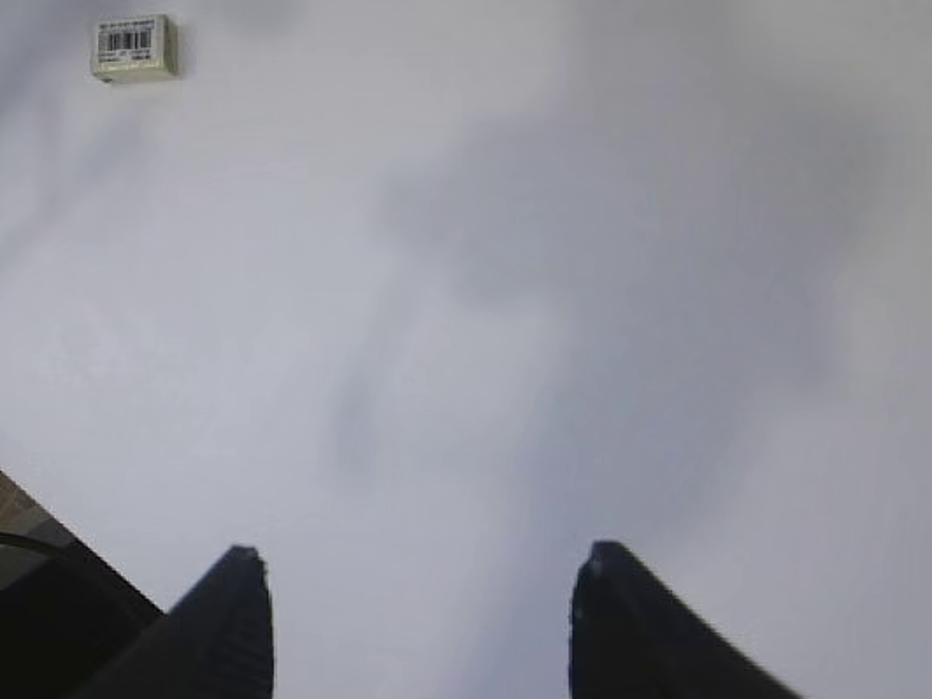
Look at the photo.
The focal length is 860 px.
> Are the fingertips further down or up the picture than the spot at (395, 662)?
up
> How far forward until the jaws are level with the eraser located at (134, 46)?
27.6 centimeters
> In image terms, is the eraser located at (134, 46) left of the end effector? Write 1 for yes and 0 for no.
1
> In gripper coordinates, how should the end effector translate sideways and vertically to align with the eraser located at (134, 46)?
10.7 centimeters to the left / 5.4 centimeters up
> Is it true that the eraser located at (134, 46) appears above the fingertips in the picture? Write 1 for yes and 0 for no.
1
